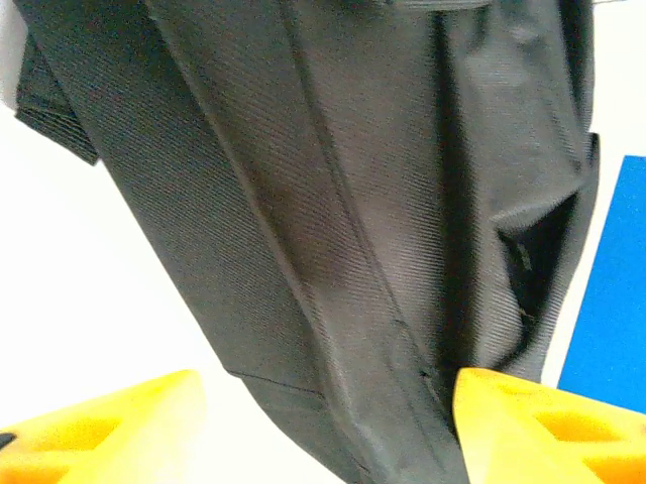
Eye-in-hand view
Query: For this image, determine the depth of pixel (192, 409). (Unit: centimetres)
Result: approx. 8.7 centimetres
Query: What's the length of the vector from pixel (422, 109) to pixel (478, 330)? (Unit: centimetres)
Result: approx. 6.7 centimetres
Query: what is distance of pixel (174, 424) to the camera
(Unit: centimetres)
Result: approx. 7.8 centimetres
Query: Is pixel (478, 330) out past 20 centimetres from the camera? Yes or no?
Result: no
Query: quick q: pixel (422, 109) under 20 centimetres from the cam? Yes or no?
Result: yes
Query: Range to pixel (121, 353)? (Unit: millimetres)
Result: approx. 174 millimetres
